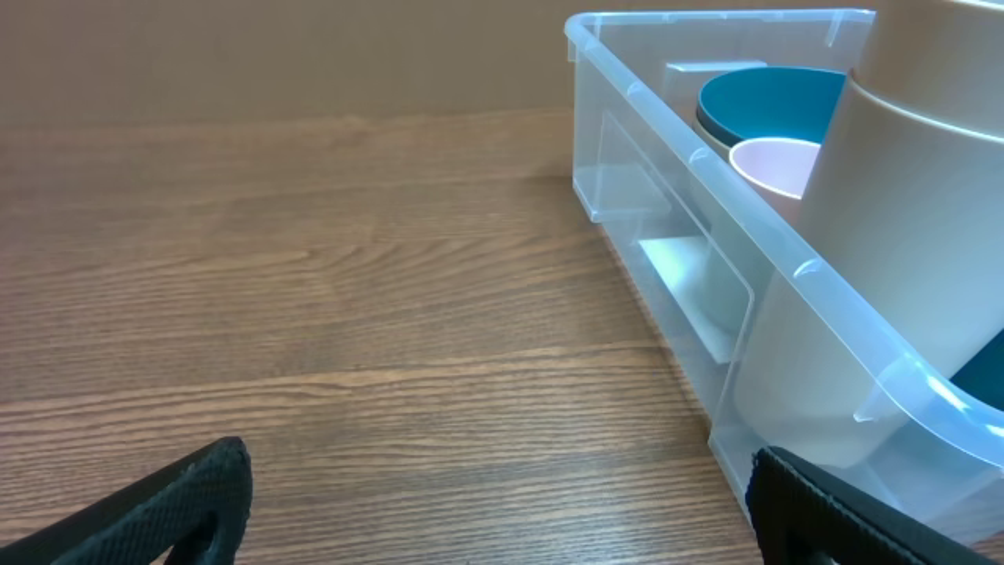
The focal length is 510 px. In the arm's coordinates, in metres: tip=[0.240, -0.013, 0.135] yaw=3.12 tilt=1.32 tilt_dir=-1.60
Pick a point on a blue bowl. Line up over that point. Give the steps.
Blue bowl: at (764, 101)
Where the gripper would land: below the picture
Error right in the picture ~ 0.219 m
Error up in the picture ~ 0.376 m
Picture right, in the arm's axes = (cos(yaw), sin(yaw)) = (cos(3.12), sin(3.12)) = (-1.000, 0.022)
Picture up, in the arm's axes = (-sin(yaw), cos(yaw)) = (-0.022, -1.000)
Move = error right * picture right + error up * picture up = 0.219 * (-1.000, 0.022) + 0.376 * (-0.022, -1.000) = (-0.227, -0.371) m
Goal = tip + move = (0.240, -0.013) + (-0.227, -0.371) = (0.013, -0.384) m
Distance to move = sqrt((-0.227)**2 + (-0.371)**2) = 0.435 m
Lined up before moving (within 0.02 m)? 0.435 >= 0.02, so no
